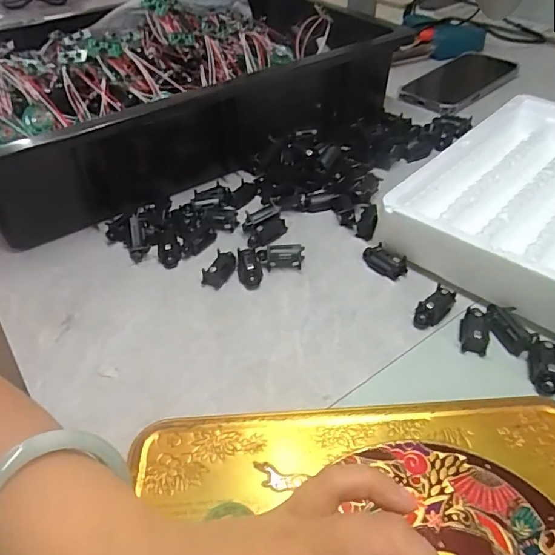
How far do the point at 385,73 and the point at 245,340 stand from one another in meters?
0.350

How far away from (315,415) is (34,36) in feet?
1.822

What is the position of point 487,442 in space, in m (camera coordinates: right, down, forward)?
(0.108, 0.084, 0.244)

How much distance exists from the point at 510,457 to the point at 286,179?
0.290m

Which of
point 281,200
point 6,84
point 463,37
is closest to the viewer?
point 281,200

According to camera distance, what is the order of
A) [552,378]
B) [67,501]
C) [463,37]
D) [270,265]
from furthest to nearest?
[463,37] > [270,265] > [552,378] > [67,501]

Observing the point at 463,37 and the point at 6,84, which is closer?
the point at 6,84

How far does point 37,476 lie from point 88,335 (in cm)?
15.0

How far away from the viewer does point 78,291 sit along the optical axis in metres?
0.365

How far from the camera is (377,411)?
0.261m

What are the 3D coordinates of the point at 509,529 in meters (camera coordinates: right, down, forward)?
(0.104, 0.113, 0.214)

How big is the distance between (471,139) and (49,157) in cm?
34.9

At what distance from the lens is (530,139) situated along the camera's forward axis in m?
0.436

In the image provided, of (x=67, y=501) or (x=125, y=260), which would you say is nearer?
(x=67, y=501)

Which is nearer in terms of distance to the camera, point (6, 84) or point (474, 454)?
point (474, 454)

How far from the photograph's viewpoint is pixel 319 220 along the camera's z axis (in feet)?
1.360

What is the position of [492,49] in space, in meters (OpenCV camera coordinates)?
(0.307, -0.325, 0.681)

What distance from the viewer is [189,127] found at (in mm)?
447

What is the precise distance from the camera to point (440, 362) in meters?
0.299

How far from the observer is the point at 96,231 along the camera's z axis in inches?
16.37

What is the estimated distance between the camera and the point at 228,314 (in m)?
0.338

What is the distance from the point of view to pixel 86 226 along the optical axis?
1.378ft

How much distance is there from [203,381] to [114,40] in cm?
37.8
